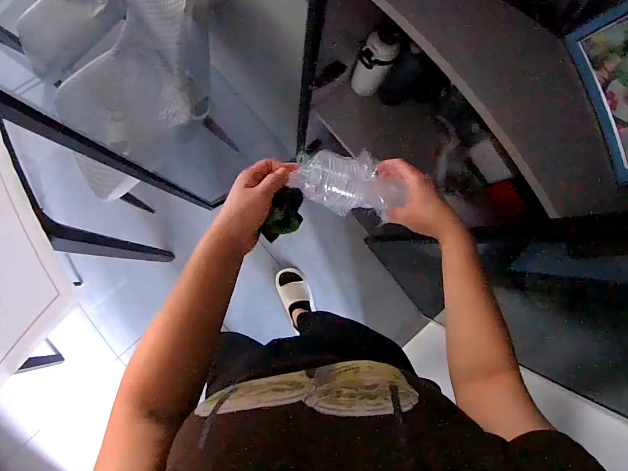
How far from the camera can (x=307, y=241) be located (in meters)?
1.342

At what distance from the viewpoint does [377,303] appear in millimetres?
1383

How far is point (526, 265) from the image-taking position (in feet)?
2.269

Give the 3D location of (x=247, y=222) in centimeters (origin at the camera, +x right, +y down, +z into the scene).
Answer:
(-7.2, -1.4, 37.5)

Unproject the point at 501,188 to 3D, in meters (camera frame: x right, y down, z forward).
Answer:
(0.443, -0.110, 0.745)

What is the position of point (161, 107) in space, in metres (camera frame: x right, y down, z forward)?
(-0.438, -0.368, 0.908)

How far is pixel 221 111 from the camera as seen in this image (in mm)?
1283

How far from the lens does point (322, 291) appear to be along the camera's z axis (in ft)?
4.418

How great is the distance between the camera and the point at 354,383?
0.246 meters

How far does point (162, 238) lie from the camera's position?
136.6cm

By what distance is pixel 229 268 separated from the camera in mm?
368

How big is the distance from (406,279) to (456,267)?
3.191ft

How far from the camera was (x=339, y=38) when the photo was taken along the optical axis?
0.573 meters
